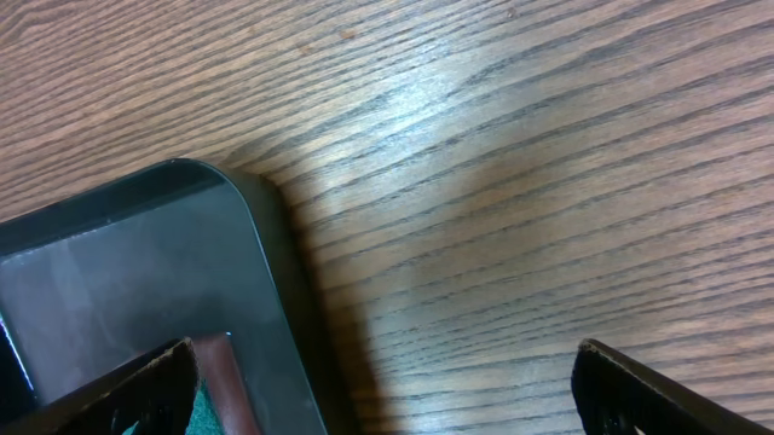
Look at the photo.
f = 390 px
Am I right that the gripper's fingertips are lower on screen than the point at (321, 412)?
no
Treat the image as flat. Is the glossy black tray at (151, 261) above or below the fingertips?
above
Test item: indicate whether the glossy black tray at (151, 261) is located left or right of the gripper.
left
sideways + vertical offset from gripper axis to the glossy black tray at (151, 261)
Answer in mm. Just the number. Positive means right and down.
-111, 26
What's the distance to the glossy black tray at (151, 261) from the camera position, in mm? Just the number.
186
